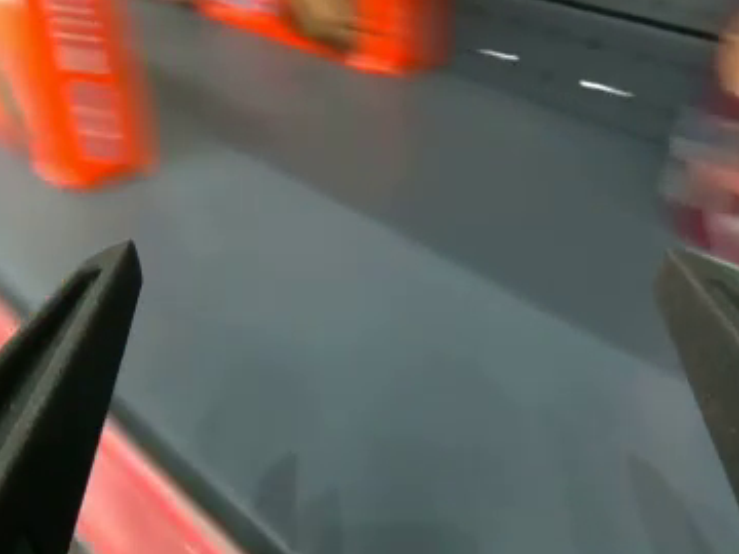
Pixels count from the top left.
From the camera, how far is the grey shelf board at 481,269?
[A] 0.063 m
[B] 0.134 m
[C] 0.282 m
[C] 0.282 m
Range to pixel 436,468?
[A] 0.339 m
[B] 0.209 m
[B] 0.209 m
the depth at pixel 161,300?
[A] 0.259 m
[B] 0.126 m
[A] 0.259 m
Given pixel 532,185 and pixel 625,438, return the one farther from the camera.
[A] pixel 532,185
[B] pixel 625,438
[A] pixel 532,185
